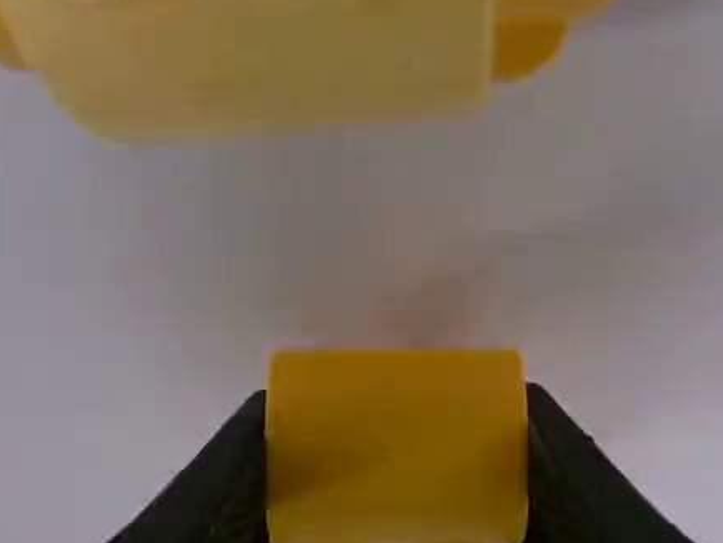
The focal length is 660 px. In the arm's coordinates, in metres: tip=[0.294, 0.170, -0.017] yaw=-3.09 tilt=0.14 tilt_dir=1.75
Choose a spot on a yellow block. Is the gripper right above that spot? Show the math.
Yellow block: pixel (397, 418)
Where the gripper would land: (401, 423)
Offset right in the image: about 0.000 m
Offset up in the image: about 0.015 m
Image right, in the arm's axes = (cos(yaw), sin(yaw)) = (cos(-3.09), sin(-3.09)) = (-0.999, -0.052)
Image up, in the arm's axes = (-sin(yaw), cos(yaw)) = (0.052, -0.999)
Move = offset right * image right + offset up * image up = 0.000 * (-0.999, -0.052) + 0.015 * (0.052, -0.999) = (0.001, -0.015) m
Goal = tip + move = (0.294, 0.170) + (0.001, -0.015) = (0.295, 0.155) m
Distance to move = sqrt(0.001^2 + (-0.015)^2) = 0.015 m
Lined up (within 0.02 m)? 0.015 < 0.02, so yes
